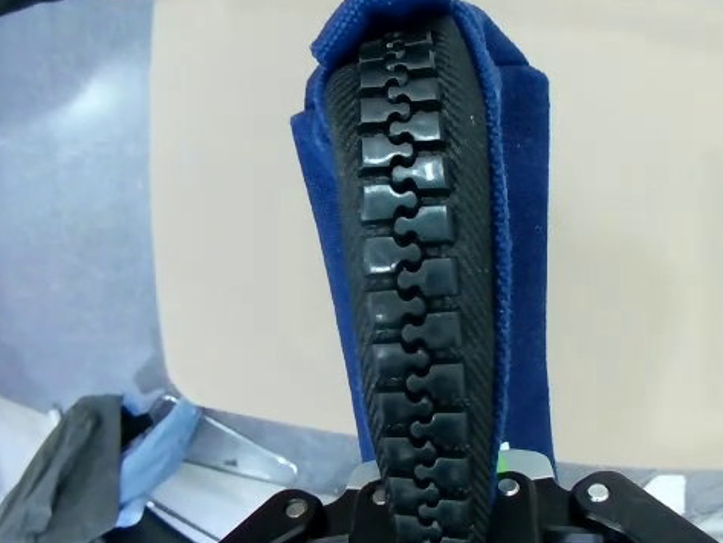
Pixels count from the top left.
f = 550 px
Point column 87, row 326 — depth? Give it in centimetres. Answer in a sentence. From where the picture was taken, point column 87, row 326 is about 171.4 cm away.
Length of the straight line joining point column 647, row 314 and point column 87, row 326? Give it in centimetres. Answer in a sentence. The actual distance between point column 647, row 314 and point column 87, row 326 is close to 176.9 cm.
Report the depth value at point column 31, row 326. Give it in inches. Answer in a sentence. The estimated depth of point column 31, row 326 from the camera is 71.2 in.
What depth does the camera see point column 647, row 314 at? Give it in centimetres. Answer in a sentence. Measured from the camera, point column 647, row 314 is 36.2 cm away.
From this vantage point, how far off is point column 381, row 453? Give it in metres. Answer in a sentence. The depth of point column 381, row 453 is 0.080 m.
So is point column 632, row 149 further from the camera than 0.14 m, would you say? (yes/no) Yes.
